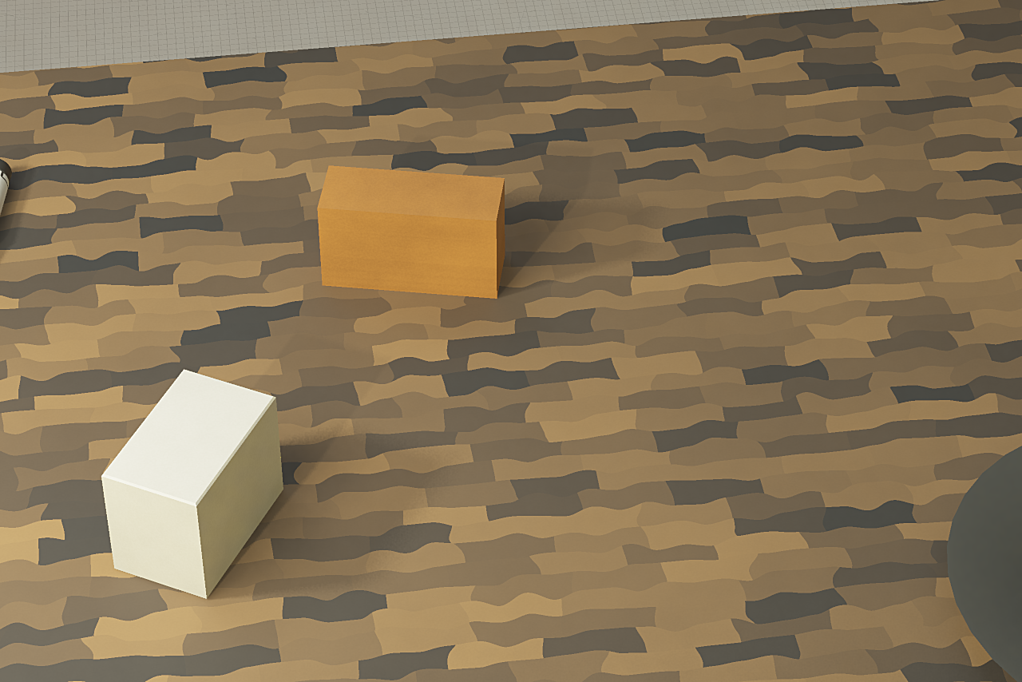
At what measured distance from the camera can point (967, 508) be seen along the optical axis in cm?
114.5

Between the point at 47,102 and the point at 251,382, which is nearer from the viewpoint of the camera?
the point at 251,382

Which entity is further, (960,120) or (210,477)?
(960,120)

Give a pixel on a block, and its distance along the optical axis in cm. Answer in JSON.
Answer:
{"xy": [412, 231], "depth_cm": 124.5}

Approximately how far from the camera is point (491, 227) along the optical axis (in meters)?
1.238

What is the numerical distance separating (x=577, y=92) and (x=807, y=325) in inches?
7.98

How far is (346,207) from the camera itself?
124.3 cm

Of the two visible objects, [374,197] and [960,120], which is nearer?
[374,197]

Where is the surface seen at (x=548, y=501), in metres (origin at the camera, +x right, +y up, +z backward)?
(0.016, -0.068, -1.168)

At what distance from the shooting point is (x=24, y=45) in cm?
257.1

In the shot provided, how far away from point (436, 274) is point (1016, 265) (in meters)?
0.269

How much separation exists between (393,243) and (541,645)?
0.229 m

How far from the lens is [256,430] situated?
1.128m

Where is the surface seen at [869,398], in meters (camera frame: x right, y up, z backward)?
(0.157, -0.025, -1.215)

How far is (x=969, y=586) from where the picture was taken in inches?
43.83

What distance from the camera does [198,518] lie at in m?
1.096

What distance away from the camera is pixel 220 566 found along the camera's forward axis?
113.1cm

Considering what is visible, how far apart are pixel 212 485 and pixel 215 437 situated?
0.086 feet
